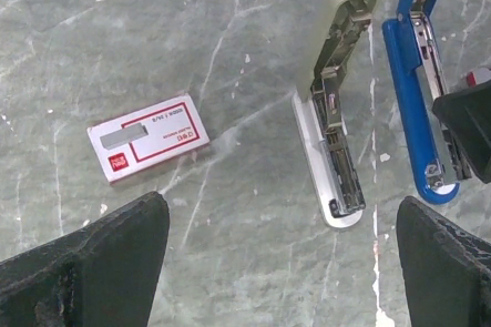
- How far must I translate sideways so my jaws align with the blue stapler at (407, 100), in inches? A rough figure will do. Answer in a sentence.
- Lining my fingers up with the blue stapler at (407, 100) takes a sideways move of 3 inches to the right.
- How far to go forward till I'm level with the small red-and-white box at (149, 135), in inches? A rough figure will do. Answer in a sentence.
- The small red-and-white box at (149, 135) lies ahead of the gripper tips, along the gripper axis, by 5 inches.
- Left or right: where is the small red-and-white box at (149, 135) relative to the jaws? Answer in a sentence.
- With the gripper as reference, the small red-and-white box at (149, 135) sits to the left.
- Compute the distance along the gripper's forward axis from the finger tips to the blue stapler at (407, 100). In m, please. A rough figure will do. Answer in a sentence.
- To be level with the blue stapler at (407, 100), the gripper must still advance 0.19 meters.
